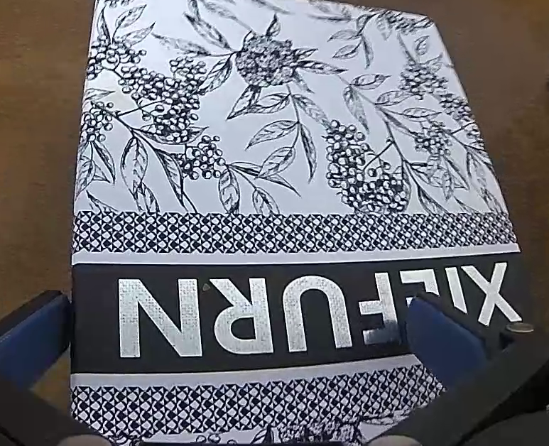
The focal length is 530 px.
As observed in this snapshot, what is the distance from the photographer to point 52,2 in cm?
28.7

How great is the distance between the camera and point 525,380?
0.078 m

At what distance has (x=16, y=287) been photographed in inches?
8.39

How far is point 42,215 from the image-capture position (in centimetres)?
23.0

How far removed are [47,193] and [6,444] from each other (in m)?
0.196

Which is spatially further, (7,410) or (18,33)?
(18,33)

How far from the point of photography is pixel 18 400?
0.070m

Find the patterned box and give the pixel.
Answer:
[285, 153]

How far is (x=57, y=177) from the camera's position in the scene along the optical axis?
0.784ft

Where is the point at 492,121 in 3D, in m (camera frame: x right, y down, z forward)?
(0.137, -0.061, 0.308)

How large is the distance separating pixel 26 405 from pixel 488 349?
0.085 metres

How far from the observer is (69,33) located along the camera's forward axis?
278mm

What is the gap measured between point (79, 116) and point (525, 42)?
31.7 centimetres

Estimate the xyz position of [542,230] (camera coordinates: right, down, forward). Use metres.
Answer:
(0.155, 0.007, 0.279)

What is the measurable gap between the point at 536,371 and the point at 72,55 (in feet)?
0.903

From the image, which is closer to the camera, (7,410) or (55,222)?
(7,410)

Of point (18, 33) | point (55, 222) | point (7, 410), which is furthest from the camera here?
point (18, 33)

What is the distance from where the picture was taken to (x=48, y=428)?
64 millimetres
